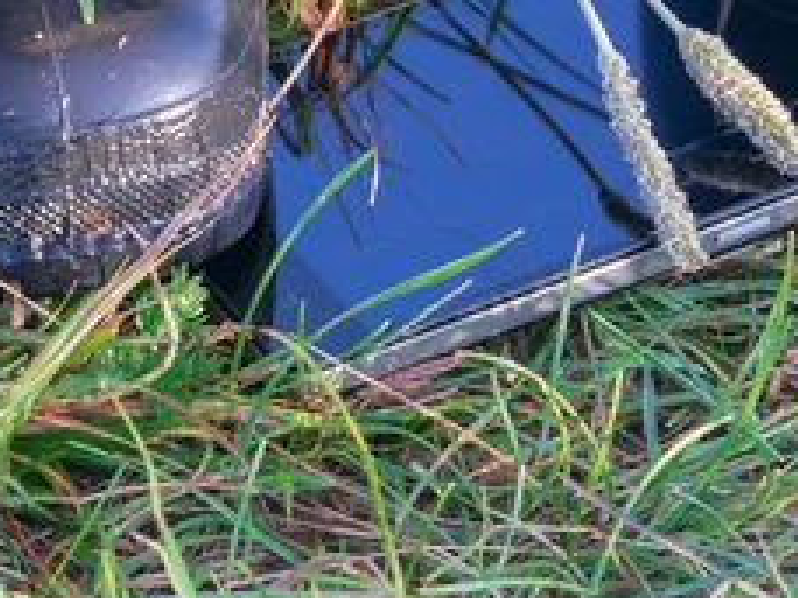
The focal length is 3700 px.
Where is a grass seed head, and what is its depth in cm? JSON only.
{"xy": [652, 166], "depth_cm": 58.7}
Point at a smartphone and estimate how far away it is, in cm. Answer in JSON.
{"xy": [526, 141], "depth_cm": 63.0}
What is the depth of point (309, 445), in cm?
58.7
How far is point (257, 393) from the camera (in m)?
0.59
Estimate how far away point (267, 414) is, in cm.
58.0
